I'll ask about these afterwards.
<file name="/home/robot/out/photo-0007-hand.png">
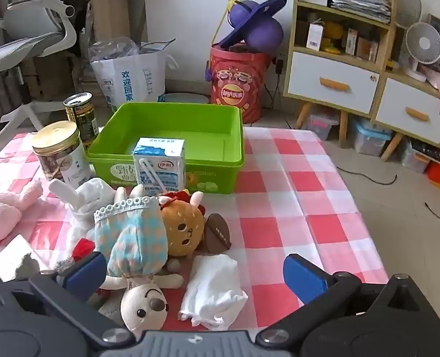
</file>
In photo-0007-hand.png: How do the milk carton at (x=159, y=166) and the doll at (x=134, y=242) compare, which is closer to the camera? The doll is closer to the camera.
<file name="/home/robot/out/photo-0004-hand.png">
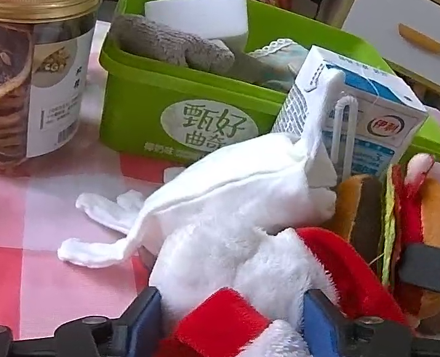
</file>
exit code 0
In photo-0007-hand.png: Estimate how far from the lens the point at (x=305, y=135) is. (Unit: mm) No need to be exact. It's 616 mm away.
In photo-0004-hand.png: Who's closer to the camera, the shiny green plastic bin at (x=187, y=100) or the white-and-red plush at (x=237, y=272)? The white-and-red plush, I think.
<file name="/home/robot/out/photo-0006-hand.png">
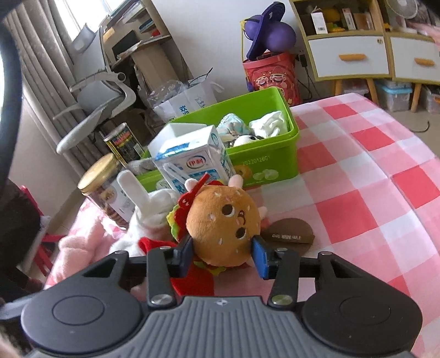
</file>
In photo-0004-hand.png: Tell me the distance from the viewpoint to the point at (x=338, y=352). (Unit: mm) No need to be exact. I'd say 100 mm.
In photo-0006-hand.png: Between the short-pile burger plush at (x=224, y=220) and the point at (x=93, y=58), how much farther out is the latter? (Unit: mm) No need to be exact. by 796 mm
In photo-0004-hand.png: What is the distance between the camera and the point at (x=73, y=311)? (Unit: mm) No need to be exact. 193 mm.
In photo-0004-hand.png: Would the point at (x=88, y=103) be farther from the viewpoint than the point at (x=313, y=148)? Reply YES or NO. YES
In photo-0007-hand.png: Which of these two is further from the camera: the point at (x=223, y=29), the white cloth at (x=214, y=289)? Probably the point at (x=223, y=29).
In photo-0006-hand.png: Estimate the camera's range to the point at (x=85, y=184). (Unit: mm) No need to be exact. It's roughly 266 mm from the lens.
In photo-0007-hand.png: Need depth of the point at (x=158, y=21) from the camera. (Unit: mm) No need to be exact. Somewhere near 1297 mm.
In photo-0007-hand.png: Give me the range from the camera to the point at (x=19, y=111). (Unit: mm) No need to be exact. Depth: 1102 mm.
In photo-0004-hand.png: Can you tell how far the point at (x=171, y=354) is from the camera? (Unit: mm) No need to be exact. The depth is 131 mm.
